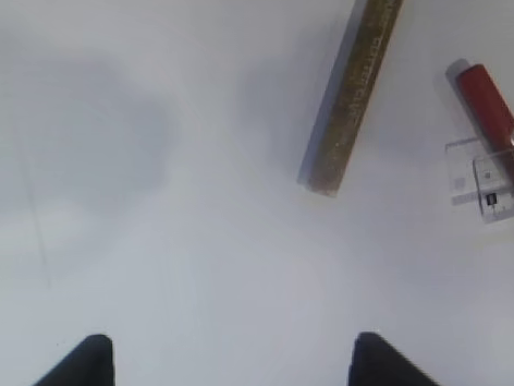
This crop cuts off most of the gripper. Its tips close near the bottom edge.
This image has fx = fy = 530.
Based on this wrist cam shot, is the gold glue stick @ (359,85) left of where the TCP is now? Answer yes or no. Answer: no
To line the hand up with the red glue stick @ (489,100), how far left or right, and how far up or down, in centimetres? Digits only. Positive means right and down. Answer: 11.4, -4.0
Tell me the along-axis distance from the gripper's tips to the red glue stick @ (489,100). Measure in centimetres. Digits only. Answer: 14.3
